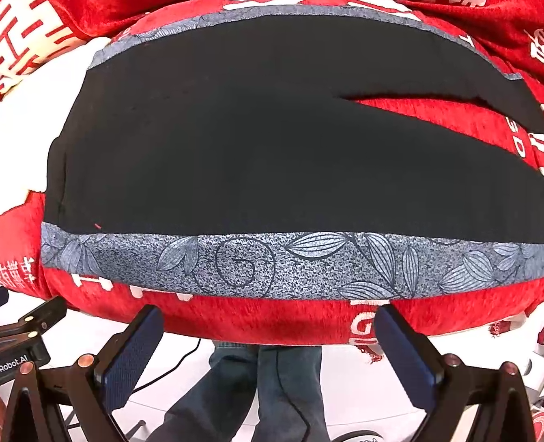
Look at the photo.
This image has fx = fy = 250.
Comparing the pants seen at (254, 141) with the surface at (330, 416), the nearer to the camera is the pants seen at (254, 141).
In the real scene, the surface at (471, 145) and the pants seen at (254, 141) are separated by 240 millimetres, point to point.
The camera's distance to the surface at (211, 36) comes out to 247 millimetres.
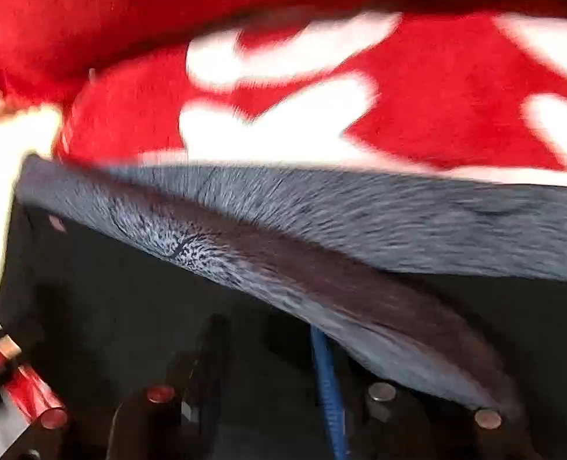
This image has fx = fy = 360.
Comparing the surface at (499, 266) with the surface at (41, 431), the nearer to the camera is the surface at (41, 431).
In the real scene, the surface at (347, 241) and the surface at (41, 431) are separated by 126 millimetres, point to point.
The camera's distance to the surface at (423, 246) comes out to 133 millimetres.
